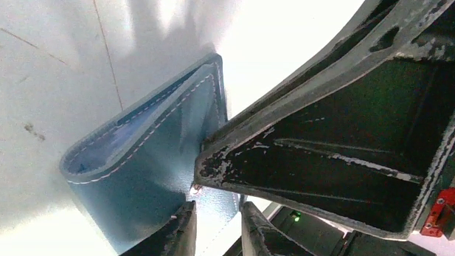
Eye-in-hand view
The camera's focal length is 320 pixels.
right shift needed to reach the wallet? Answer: No.
